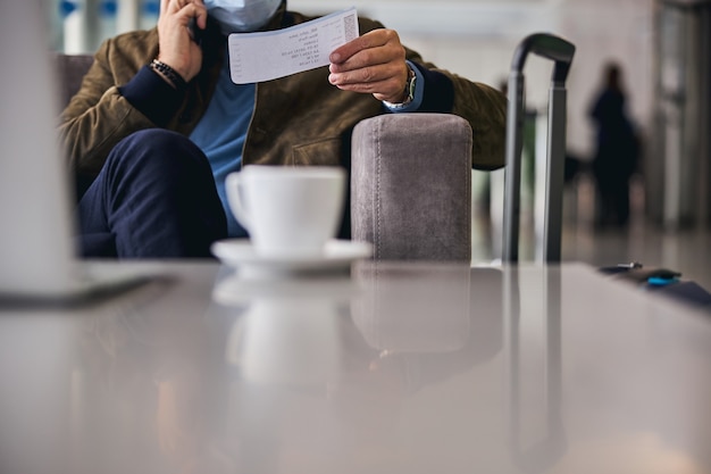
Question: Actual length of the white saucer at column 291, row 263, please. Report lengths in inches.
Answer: About 6in.

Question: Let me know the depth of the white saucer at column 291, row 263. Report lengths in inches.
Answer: About 44in.

